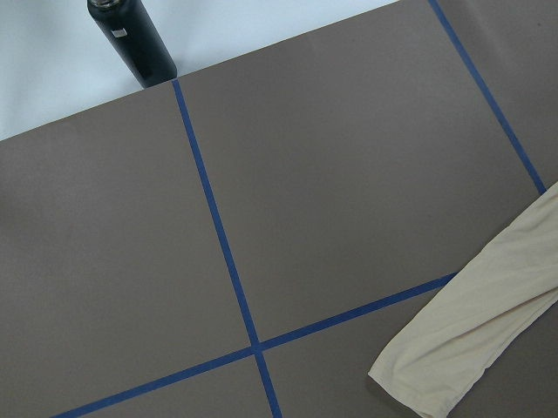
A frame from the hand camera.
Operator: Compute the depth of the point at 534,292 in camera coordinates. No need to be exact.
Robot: 47 cm
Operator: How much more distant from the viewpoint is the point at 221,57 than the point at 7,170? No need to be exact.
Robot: 14 cm
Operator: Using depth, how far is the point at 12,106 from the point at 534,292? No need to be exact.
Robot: 86 cm
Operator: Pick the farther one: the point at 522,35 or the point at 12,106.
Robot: the point at 12,106
